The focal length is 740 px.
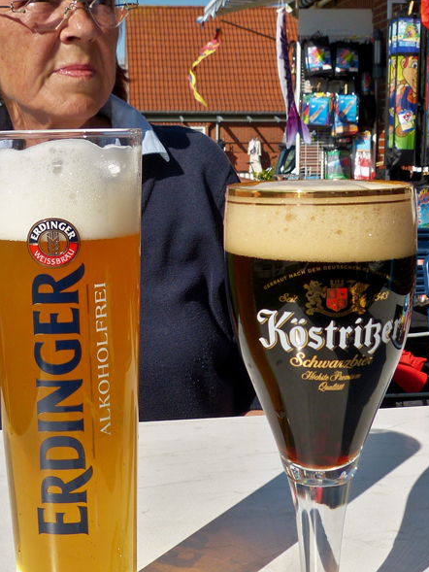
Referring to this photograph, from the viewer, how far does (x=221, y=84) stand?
23551mm

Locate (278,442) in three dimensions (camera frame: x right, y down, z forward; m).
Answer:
(0.05, 0.13, 0.61)

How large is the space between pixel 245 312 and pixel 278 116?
23.3m

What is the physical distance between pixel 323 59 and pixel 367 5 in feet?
6.44

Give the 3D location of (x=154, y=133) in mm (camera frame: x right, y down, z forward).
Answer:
(-142, -361, 1762)

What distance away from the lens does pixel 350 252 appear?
1.73 ft

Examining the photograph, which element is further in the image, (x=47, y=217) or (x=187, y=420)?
(x=187, y=420)

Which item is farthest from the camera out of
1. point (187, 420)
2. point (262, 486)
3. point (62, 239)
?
point (187, 420)

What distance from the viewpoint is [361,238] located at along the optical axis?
53 centimetres

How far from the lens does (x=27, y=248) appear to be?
538 millimetres

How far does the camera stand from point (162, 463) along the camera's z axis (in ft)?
3.27

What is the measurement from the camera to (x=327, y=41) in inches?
293

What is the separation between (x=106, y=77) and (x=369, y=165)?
238 inches

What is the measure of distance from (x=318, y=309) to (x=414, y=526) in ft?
1.29

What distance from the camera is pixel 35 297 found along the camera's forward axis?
539 mm

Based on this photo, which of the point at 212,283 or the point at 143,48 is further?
the point at 143,48

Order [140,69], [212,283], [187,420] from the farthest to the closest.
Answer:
1. [140,69]
2. [212,283]
3. [187,420]

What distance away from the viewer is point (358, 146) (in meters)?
7.62

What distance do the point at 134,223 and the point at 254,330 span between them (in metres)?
0.13

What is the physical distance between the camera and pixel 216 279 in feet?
5.43

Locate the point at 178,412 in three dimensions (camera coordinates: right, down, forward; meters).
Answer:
(-0.08, 0.27, 1.59)

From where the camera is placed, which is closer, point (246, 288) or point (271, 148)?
point (246, 288)

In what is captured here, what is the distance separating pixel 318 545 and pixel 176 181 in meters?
1.23
